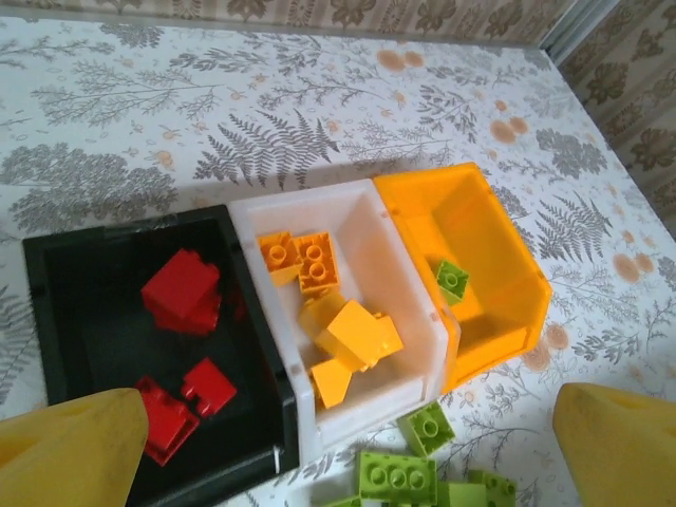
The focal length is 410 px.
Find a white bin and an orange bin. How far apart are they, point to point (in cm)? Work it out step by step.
White bin: at (305, 196), depth ≈ 31.0 cm
Orange bin: at (481, 228), depth ≈ 39.5 cm
Gap in the image plane ≈ 16.2 cm
Depth gap = 39.5 − 31.0 = 8.5 cm
Straight-line distance = √(gap in the image plane² + depth gap²) = √(16.2² + 8.5²) = 18.3 cm
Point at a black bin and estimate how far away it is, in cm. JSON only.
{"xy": [94, 338], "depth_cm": 28.9}
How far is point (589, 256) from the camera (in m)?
0.511
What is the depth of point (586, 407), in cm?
8.2
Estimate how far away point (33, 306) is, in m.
0.220
